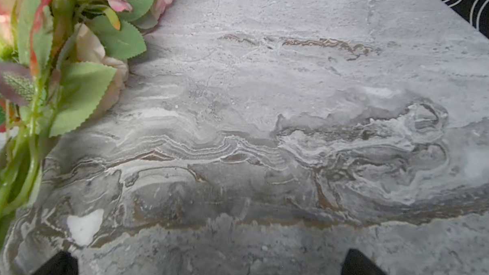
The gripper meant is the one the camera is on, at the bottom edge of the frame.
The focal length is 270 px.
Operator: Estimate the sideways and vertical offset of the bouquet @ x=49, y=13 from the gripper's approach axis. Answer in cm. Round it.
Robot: 9 cm left / 7 cm up
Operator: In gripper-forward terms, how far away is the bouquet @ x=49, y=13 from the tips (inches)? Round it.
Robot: 3 in
